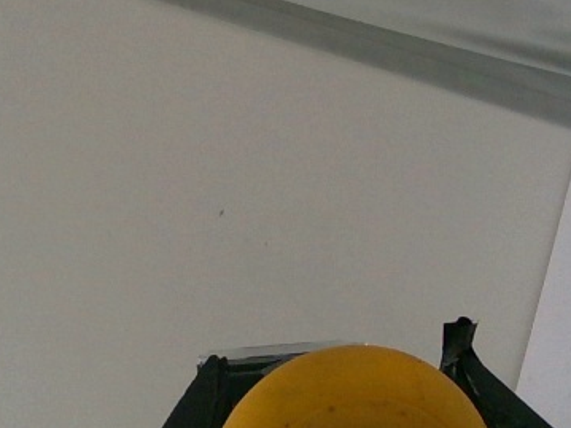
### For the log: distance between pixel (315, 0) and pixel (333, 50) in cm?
6.5 centimeters

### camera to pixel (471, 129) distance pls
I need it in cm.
82.4 centimeters

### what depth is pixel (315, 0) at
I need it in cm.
80.0 centimeters

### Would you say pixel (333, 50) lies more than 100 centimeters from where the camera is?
no

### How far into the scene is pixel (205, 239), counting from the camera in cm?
79.2 centimeters

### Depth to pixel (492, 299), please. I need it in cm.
80.7 centimeters

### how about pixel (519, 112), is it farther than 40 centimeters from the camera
yes

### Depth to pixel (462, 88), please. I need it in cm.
82.7 centimeters

